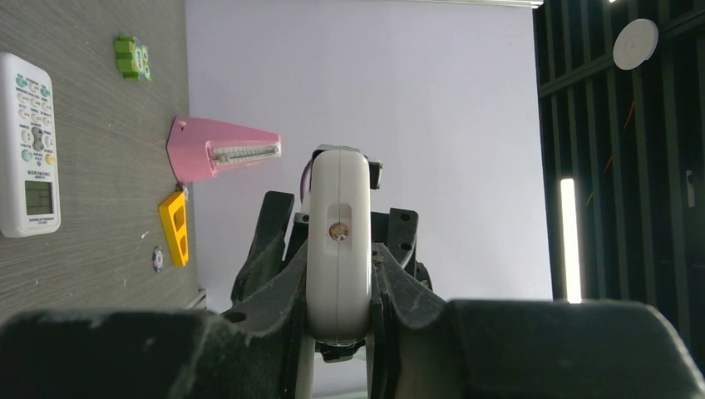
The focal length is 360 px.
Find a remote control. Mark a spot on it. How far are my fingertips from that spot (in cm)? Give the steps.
Where the fingertips would meet: at (344, 244), depth ≈ 14.9 cm
Remote control: at (30, 215), depth ≈ 26.1 cm
Forward = object depth − fingertip depth = 26.1 − 14.9 = 11.2 cm
Right of the fingertips ≈ -23.4 cm
Down from the fingertips ≈ -0.7 cm
Distance = √(forward² + right² + down²) = √(11.2² + (-23.4)² + (-0.7)²) = 26.0 cm
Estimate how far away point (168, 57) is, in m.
0.667
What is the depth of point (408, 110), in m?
0.934
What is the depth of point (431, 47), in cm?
95.0
